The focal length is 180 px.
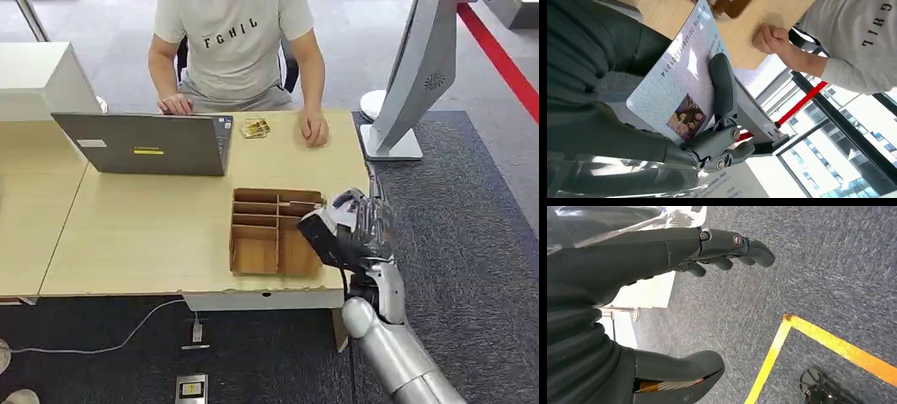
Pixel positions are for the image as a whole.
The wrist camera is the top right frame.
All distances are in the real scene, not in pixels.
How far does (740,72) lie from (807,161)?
7.922ft

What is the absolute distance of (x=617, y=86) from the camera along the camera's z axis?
141.2 centimetres

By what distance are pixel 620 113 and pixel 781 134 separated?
1.457 m

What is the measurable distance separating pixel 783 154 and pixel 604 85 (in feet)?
11.569

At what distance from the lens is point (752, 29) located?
49.7 centimetres

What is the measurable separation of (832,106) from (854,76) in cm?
256.3

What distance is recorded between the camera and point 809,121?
11.332 feet

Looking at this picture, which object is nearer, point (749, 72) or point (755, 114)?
point (755, 114)

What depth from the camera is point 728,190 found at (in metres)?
3.247

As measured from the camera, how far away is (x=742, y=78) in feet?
8.285

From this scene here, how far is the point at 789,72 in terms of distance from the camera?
3.242 m

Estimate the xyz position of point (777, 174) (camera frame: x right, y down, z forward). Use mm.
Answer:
(1030, 1382, 3332)

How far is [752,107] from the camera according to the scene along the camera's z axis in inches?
56.97

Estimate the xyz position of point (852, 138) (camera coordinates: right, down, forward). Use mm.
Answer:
(1992, 577, 2697)

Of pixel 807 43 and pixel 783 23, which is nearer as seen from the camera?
pixel 783 23

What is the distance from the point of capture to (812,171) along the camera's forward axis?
3.439 m

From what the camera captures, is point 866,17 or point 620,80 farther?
point 620,80
